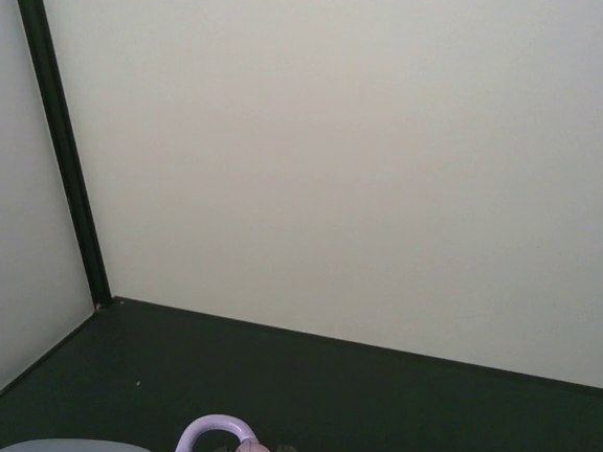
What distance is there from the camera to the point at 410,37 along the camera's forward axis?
0.56 m

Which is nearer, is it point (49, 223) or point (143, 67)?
point (143, 67)

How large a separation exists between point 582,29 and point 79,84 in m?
0.71

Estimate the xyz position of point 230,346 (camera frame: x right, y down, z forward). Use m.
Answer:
(-0.120, 0.203, 0.754)

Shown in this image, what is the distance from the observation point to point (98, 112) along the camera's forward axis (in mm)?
748

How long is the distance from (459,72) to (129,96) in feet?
1.62

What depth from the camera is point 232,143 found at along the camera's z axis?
692 mm

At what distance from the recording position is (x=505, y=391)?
2.165 feet

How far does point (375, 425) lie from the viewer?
1.984 feet

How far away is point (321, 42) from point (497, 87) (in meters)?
0.22

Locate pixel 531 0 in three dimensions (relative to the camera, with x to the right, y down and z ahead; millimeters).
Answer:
(243, -241, 513)

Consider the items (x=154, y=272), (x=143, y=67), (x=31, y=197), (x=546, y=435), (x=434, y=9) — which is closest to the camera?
(x=434, y=9)

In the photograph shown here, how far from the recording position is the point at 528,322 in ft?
2.17

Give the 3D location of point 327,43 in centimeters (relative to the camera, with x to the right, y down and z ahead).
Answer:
(3.1, -23.6, 59.2)

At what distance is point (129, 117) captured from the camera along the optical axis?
2.400 feet

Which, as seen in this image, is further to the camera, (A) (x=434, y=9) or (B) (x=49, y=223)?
(B) (x=49, y=223)

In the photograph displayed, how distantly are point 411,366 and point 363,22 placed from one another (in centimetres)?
49.0

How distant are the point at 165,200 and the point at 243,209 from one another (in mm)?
151

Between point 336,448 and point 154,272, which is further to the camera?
point 154,272

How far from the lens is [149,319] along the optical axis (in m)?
0.83

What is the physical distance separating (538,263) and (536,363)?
159 mm

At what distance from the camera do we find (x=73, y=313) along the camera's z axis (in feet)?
2.84

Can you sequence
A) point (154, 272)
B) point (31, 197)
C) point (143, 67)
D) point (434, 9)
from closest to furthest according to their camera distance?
point (434, 9)
point (143, 67)
point (31, 197)
point (154, 272)
